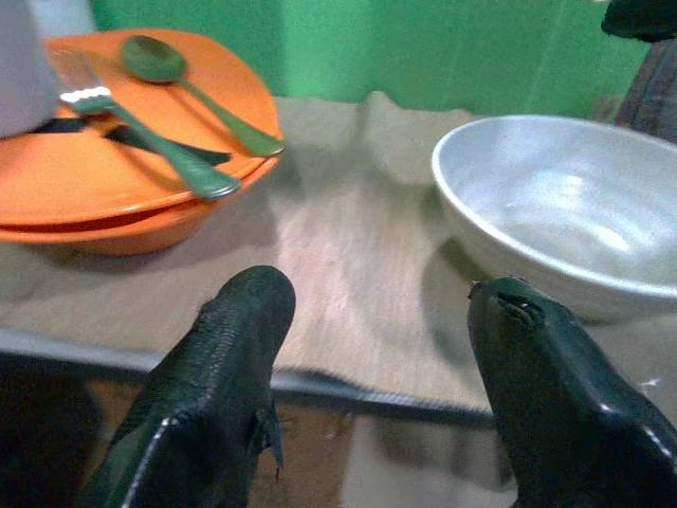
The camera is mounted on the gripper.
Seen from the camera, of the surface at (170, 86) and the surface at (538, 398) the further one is the surface at (170, 86).
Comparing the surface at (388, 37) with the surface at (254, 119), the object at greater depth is the surface at (388, 37).
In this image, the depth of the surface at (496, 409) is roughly 0.082 meters.
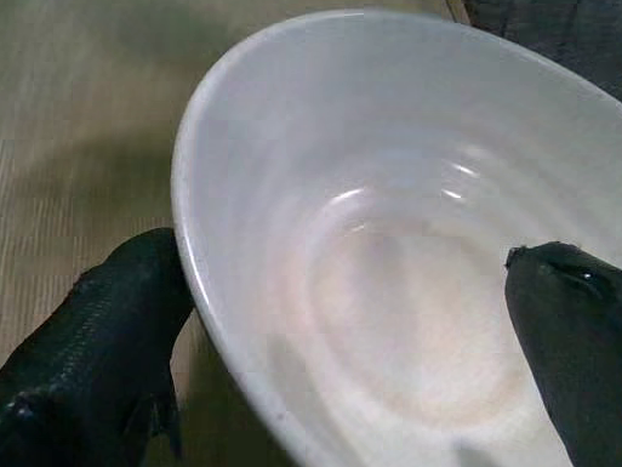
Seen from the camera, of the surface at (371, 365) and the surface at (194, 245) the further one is the surface at (371, 365).
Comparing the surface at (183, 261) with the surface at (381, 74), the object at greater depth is the surface at (381, 74).
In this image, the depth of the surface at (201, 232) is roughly 0.091 meters.
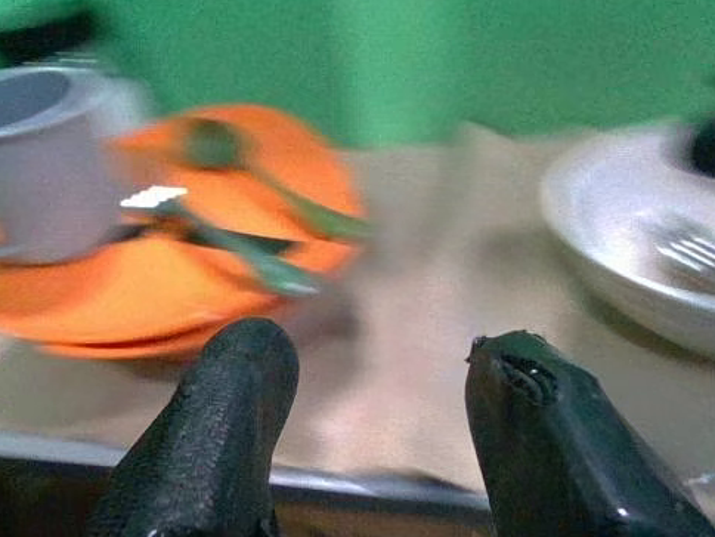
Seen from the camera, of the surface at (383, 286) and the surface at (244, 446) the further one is the surface at (383, 286).
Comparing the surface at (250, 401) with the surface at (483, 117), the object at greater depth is the surface at (483, 117).
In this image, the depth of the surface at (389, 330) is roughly 0.311 meters.
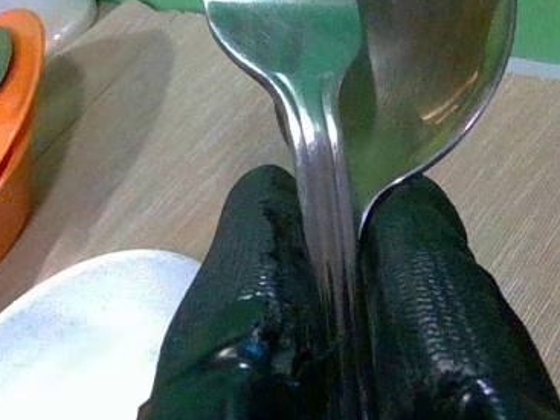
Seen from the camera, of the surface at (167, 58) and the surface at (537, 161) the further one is the surface at (167, 58).
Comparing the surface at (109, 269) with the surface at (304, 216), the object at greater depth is the surface at (109, 269).
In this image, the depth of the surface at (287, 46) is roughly 0.102 meters.
